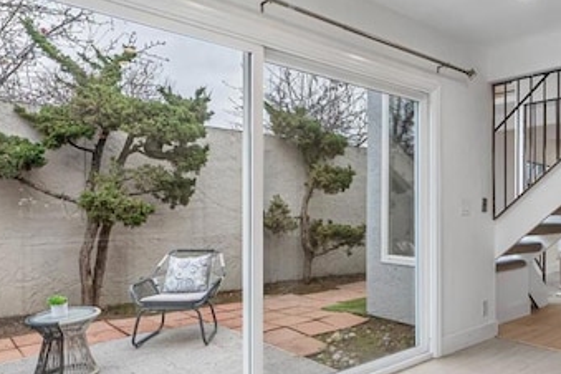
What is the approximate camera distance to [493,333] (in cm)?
378

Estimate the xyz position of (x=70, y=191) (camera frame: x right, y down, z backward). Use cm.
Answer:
(-86, 2, -216)

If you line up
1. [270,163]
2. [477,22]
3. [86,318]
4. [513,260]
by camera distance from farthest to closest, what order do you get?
[513,260] > [477,22] > [270,163] > [86,318]

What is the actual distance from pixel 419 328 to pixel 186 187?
2.12 metres

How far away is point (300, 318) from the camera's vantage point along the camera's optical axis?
2.87 metres

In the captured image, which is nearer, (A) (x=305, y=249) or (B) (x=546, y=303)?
(A) (x=305, y=249)

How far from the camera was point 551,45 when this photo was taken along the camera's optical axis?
11.0ft

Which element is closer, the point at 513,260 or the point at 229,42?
the point at 229,42

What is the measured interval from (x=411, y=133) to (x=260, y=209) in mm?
1515

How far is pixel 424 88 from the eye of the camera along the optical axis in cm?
334

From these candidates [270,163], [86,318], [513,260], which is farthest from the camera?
[513,260]

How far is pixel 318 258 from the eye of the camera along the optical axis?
2956 millimetres

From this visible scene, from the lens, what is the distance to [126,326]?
2320 mm

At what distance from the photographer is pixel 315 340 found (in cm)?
295

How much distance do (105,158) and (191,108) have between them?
0.48m

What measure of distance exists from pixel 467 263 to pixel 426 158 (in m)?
0.97

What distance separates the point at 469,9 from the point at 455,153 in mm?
1068

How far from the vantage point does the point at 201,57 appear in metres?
2.45

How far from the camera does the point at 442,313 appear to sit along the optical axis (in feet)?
11.1

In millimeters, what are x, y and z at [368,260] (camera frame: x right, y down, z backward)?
(634, 525, -3223)

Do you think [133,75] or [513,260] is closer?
[133,75]

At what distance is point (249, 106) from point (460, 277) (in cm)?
220

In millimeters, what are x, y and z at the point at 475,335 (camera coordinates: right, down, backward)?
(1634, 1241, -3624)
